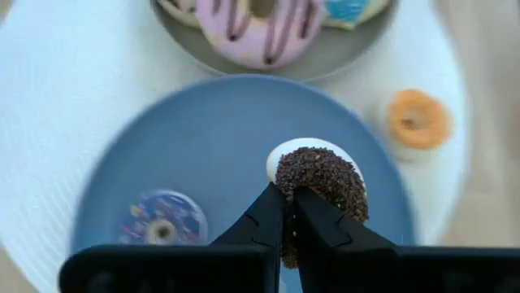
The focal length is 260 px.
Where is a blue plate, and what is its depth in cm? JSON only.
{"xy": [192, 150], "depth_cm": 18.1}
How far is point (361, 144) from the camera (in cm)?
17.0
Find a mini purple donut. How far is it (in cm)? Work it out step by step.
Position in the image: (262, 43)
Edge pixels: (205, 34), (316, 34)
Span in pixels = 316 - 205 = 111 px
Real span ~ 7.5 cm
Depth = focal length * real span / span in pixels = 260 * 7.5 / 111 = 17.6 cm
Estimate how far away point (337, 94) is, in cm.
20.1
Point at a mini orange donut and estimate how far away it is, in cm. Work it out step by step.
Position in the image: (418, 117)
Edge pixels: (389, 106), (449, 136)
Span in pixels = sqrt((449 - 389)**2 + (136 - 106)**2) = 67 px
Real span ~ 4.3 cm
Depth = focal length * real span / span in pixels = 260 * 4.3 / 67 = 16.7 cm
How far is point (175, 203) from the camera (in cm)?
16.1
